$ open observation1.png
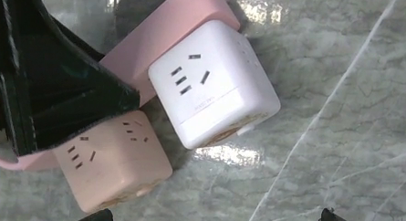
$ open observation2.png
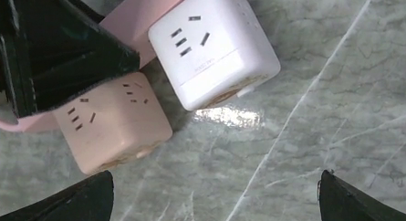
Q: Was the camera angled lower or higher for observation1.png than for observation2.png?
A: Higher.
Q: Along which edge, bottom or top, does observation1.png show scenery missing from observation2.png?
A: Top.
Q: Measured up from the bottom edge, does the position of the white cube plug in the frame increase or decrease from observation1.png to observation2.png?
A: Increase.
